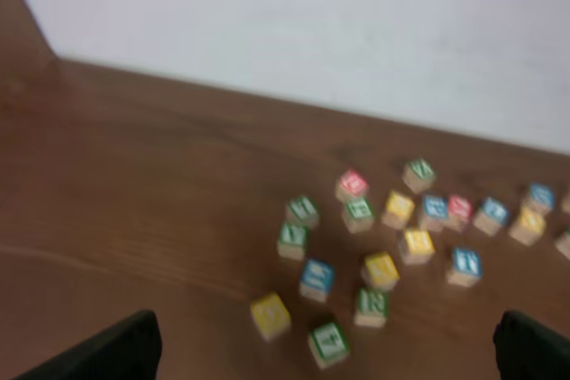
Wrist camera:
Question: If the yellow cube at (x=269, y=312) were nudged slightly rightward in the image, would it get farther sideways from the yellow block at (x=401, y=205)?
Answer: no

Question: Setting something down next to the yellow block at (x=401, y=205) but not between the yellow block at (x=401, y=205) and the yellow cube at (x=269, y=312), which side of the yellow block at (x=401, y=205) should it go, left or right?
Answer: right

